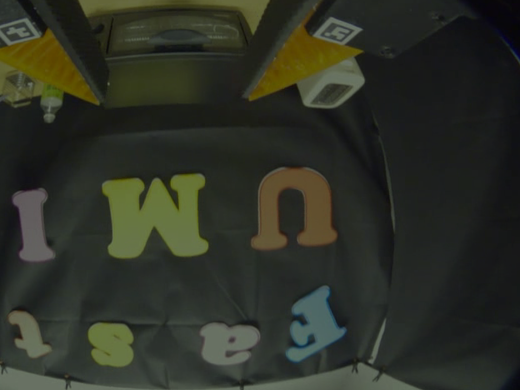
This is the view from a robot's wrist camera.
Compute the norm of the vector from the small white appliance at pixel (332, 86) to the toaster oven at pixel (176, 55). ~40.0 cm
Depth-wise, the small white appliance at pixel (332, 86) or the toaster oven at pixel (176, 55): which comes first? The toaster oven.
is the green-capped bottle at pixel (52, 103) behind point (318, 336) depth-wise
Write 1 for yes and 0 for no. 0
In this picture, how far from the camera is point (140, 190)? 79.9 cm or so.
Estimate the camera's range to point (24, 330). That's 63.0 cm.
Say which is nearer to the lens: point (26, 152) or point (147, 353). Going with point (26, 152).
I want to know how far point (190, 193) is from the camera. 84.0 cm or so.
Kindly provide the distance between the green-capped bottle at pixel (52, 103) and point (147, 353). Just about 103.9 cm.
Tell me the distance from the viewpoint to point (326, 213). Approximately 93.6 cm.
